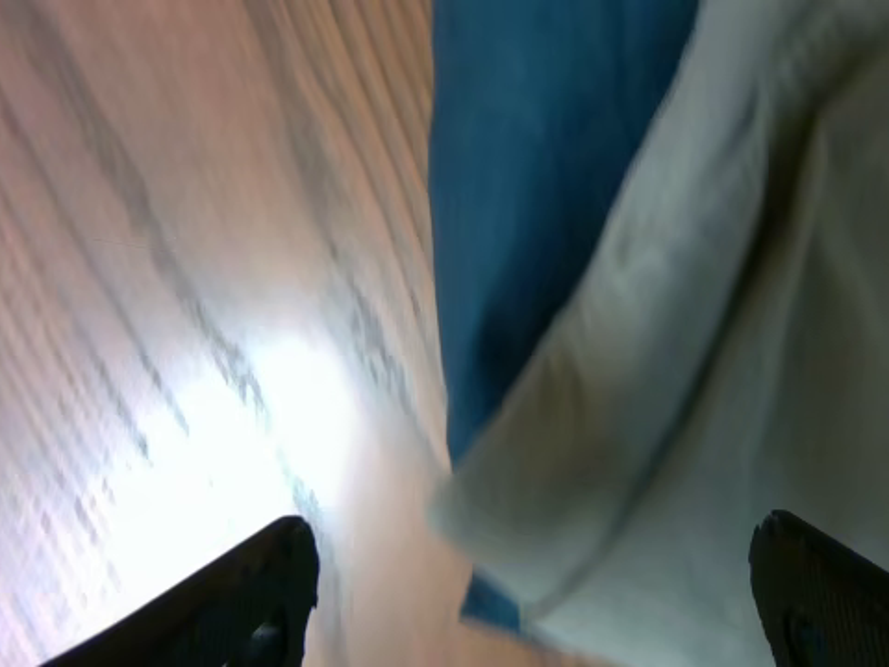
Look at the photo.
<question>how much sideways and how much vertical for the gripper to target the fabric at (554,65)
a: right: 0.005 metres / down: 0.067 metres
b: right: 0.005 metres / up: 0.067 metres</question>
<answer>b</answer>
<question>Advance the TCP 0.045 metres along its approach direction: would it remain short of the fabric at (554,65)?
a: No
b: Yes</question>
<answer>b</answer>
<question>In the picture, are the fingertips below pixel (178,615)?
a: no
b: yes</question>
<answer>a</answer>
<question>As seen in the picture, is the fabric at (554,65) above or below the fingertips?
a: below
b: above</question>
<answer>b</answer>
